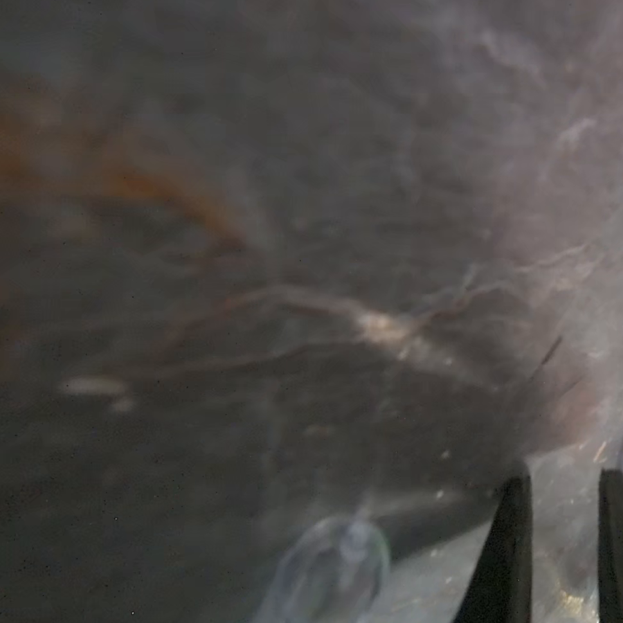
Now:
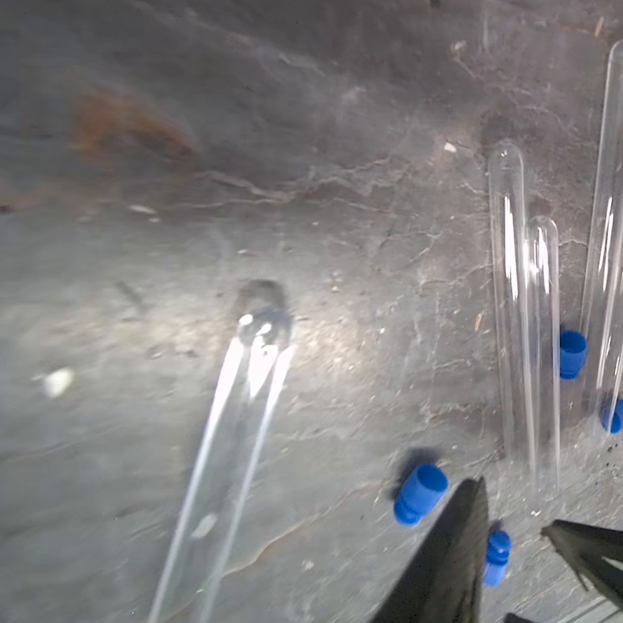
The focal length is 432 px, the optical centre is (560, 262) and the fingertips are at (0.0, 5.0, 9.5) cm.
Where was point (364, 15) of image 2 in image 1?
out of view
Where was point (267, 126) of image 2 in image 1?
[409, 197]
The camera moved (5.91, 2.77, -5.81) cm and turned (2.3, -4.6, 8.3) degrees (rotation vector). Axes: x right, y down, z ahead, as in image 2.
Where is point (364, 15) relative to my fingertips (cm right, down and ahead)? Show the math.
Match in image 1: out of view, so can't triangulate
Depth by eye: about 10.9 cm
Right of the camera: about -4.9 cm
Down from the camera: about -5.8 cm
From the fingertips = (right, down, depth) - fingertips = (-4.9, -5.8, 10.9) - (0.0, 5.0, 9.5) = (-4.9, -10.8, 1.4) cm
Would the fingertips close on that exact spot? no
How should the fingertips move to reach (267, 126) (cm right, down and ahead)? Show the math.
Match in image 1: (409, 197)
Lens distortion: small
Corrected for the turn = (409, 197) rotated by (-2.3, 4.6, -8.3) degrees = (441, 235)
Shift in x = 441 - 267 = 174 px
Pixels from centre = 441 - 560 = -119 px
Depth = (focal length * move right - pixels from centre * move ahead) / shift = (432 * 5.91 - (-119) * (-5.81)) / 174 = (2553.12 - 691.39) / 174 = 1861.73 / 174 = 10.7 cm
Right of the camera: about -7.3 cm
Down from the camera: about -3.1 cm
From the fingertips = (right, down, depth) - fingertips = (-7.3, -3.1, 10.7) - (0.0, 5.0, 9.5) = (-7.3, -8.1, 1.2) cm
Would the fingertips close on that exact spot? no
